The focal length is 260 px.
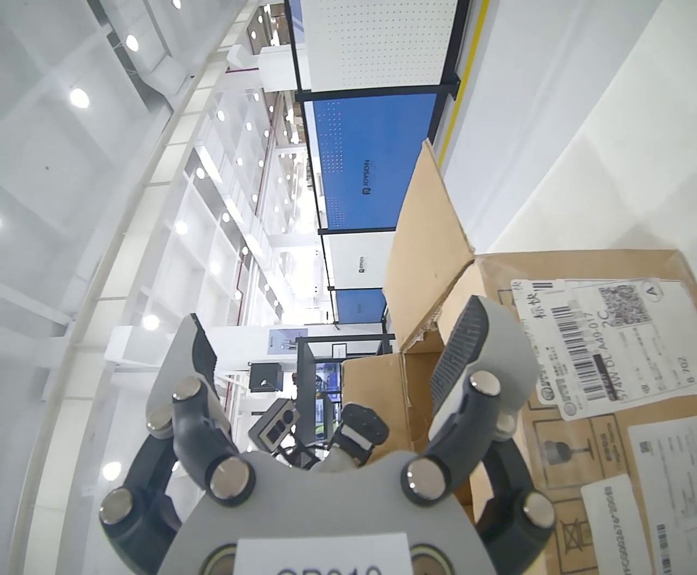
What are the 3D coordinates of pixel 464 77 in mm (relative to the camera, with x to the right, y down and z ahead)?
(890, -1521, 1734)

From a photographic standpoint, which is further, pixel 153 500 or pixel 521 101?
pixel 521 101

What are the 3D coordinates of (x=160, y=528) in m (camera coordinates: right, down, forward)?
(-0.045, 0.060, 0.064)

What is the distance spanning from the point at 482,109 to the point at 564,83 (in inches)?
28.68

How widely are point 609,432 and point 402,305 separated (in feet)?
0.841

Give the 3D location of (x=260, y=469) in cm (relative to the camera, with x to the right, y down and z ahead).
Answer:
(-1.9, 4.3, 6.3)

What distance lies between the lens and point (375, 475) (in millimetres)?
62

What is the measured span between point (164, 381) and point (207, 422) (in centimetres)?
2.6

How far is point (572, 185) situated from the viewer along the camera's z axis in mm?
257

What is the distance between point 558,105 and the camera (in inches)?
38.08

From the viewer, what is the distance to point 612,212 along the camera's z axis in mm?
217

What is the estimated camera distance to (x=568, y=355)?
0.159m

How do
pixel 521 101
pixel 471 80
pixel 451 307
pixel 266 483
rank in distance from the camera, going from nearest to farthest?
pixel 266 483, pixel 451 307, pixel 521 101, pixel 471 80

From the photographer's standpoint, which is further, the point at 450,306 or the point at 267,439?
the point at 267,439

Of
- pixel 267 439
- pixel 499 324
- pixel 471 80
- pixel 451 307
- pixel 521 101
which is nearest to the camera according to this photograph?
pixel 499 324

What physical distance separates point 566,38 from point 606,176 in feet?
4.163

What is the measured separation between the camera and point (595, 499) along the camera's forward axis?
133 mm

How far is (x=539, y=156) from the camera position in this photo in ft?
3.665

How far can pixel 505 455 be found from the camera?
0.241 ft

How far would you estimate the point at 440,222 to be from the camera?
0.209 meters

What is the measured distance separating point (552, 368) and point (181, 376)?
197mm

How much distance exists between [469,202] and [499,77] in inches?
30.07

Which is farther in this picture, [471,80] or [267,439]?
[471,80]
